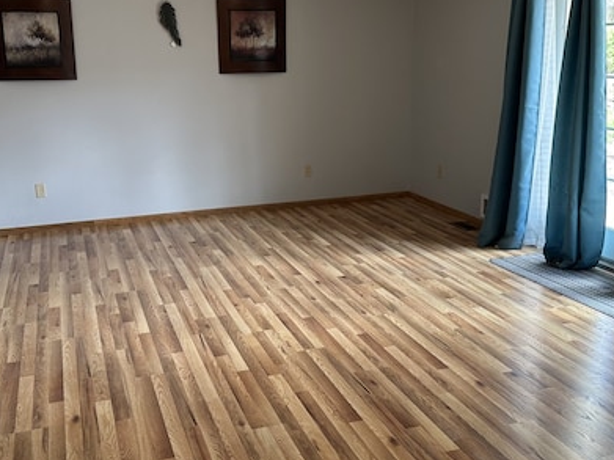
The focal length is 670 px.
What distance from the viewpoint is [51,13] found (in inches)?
204

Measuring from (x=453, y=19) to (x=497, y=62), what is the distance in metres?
0.73

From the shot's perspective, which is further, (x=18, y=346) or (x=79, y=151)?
(x=79, y=151)

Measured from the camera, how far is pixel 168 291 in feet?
13.5

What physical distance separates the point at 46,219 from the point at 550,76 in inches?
161

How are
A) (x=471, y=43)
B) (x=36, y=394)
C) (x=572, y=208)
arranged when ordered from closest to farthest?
(x=36, y=394), (x=572, y=208), (x=471, y=43)

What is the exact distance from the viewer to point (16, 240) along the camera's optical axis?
208 inches

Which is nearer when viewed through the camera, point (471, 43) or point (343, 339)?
point (343, 339)

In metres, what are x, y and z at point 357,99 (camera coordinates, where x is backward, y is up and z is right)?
(-6.30, 1.23, 0.47)

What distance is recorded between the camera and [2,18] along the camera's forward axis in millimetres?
5065

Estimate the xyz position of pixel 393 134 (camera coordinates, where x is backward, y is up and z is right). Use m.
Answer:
(-6.50, 0.93, 0.83)

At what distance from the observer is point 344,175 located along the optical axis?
646 centimetres

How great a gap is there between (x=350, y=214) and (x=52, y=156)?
8.55 feet

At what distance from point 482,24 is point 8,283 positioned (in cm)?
400

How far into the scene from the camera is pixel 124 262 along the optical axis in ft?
15.3

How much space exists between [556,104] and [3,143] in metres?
4.18

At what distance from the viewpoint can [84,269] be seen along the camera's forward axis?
4.54 meters

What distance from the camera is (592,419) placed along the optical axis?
2665 millimetres

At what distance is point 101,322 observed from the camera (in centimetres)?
364

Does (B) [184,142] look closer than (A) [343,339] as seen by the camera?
No

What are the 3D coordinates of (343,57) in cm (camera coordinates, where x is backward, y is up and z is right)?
(-615, 160, 33)

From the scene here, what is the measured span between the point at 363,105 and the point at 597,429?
4.24 meters

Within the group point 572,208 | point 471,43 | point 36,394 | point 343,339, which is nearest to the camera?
point 36,394
